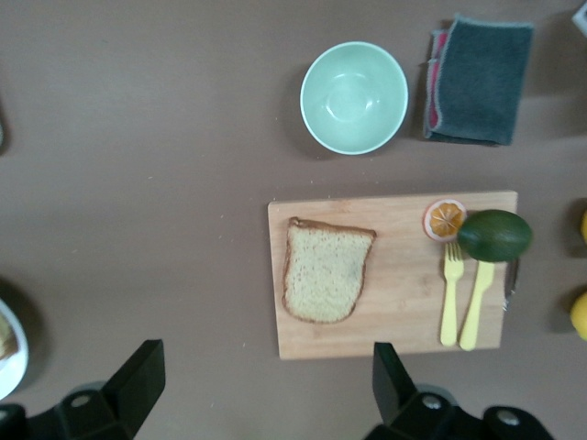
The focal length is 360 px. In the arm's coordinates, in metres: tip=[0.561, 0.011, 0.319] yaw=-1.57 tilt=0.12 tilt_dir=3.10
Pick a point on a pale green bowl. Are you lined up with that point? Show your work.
Pale green bowl: pixel (353, 96)
Spot straight below the gripper: (286, 210)
Offset right in the picture ≈ 0.085 m
Offset up in the picture ≈ 0.141 m
Picture right, in the arm's axes = (cos(yaw), sin(yaw)) = (cos(-1.57), sin(-1.57)) = (0.001, -1.000)
Picture up, in the arm's axes = (-sin(yaw), cos(yaw)) = (1.000, 0.001)
Move = offset right · picture right + offset up · picture up = 0.085 · (0.001, -1.000) + 0.141 · (1.000, 0.001) = (0.141, -0.085) m
New position = tip + move = (0.561, 0.011) + (0.141, -0.085) = (0.702, -0.074) m
Length of the move = √(0.141² + (-0.085)²) = 0.165 m
Lined up (within 0.02 m)? 0.165 ≥ 0.02, so no
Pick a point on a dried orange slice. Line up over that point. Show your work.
Dried orange slice: pixel (445, 215)
Spot straight below the gripper: (286, 210)
Offset right in the picture ≈ 0.209 m
Offset up in the picture ≈ -0.009 m
Picture right, in the arm's axes = (cos(yaw), sin(yaw)) = (cos(-1.57), sin(-1.57)) = (0.001, -1.000)
Picture up, in the arm's axes = (-sin(yaw), cos(yaw)) = (1.000, 0.001)
Move = offset right · picture right + offset up · picture up = 0.209 · (0.001, -1.000) + (-0.009) · (1.000, 0.001) = (-0.009, -0.209) m
New position = tip + move = (0.561, 0.011) + (-0.009, -0.209) = (0.552, -0.198) m
Length of the move = √((-0.009)² + (-0.209)²) = 0.209 m
Already lined up (within 0.02 m)? 0.209 ≥ 0.02, so no
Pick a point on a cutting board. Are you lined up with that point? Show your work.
Cutting board: pixel (398, 309)
Spot straight below the gripper: (286, 210)
Offset right in the picture ≈ 0.158 m
Offset up in the picture ≈ -0.148 m
Picture right, in the arm's axes = (cos(yaw), sin(yaw)) = (cos(-1.57), sin(-1.57)) = (0.001, -1.000)
Picture up, in the arm's axes = (-sin(yaw), cos(yaw)) = (1.000, 0.001)
Move = offset right · picture right + offset up · picture up = 0.158 · (0.001, -1.000) + (-0.148) · (1.000, 0.001) = (-0.148, -0.158) m
New position = tip + move = (0.561, 0.011) + (-0.148, -0.158) = (0.413, -0.147) m
Length of the move = √((-0.148)² + (-0.158)²) = 0.216 m
Lined up (within 0.02 m)? 0.216 ≥ 0.02, so no
